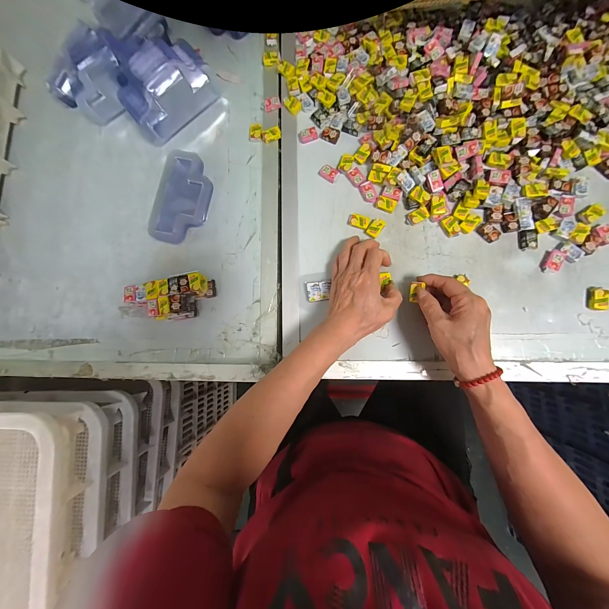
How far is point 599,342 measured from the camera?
326 mm

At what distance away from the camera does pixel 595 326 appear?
0.33 meters

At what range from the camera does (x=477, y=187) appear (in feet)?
1.15

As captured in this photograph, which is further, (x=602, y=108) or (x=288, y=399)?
(x=602, y=108)

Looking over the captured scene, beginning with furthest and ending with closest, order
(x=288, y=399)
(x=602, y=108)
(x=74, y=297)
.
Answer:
(x=74, y=297), (x=602, y=108), (x=288, y=399)

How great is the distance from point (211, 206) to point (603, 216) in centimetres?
54.1

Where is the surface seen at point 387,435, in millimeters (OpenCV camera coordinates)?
(119, 187, 370)

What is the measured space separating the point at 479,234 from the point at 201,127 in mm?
464

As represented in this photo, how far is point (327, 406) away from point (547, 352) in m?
0.35

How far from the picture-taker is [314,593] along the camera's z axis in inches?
6.70

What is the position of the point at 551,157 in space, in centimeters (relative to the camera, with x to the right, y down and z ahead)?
(32.7, -19.4, 34.2)

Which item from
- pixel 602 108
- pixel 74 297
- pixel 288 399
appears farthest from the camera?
pixel 74 297

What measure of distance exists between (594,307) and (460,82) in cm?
34.0

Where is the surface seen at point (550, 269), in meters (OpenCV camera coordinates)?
(0.319, -0.045, 0.336)

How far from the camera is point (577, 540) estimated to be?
8.64 inches

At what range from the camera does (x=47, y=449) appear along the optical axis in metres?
0.33

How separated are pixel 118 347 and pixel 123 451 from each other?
18.9 centimetres

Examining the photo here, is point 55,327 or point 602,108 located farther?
point 55,327

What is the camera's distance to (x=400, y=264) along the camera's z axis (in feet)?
1.18

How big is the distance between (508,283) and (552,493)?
0.23 meters

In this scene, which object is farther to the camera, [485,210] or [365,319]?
[485,210]

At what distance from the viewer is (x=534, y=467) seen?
0.786ft

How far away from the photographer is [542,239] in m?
0.34
